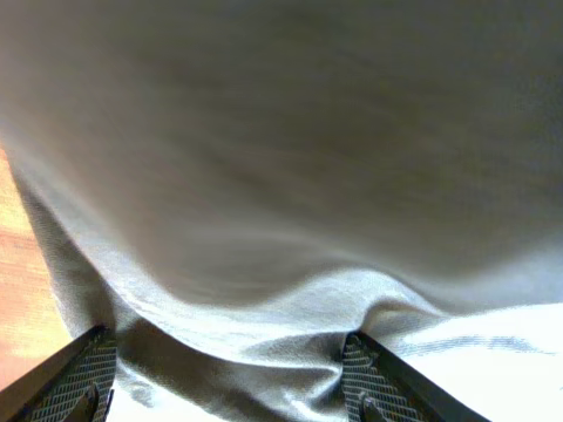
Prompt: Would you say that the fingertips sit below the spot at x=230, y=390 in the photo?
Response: No.

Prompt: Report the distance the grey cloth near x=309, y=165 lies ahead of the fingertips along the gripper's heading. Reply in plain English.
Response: It's 0.6 centimetres.

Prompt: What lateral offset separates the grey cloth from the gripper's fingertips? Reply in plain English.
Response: Probably 1.7 centimetres to the right.

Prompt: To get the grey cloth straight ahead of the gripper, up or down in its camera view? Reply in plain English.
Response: Head up to aim at the grey cloth.

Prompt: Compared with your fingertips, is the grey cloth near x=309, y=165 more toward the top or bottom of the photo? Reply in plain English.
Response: The grey cloth near x=309, y=165 is nearer the top of the photo than the fingertips.

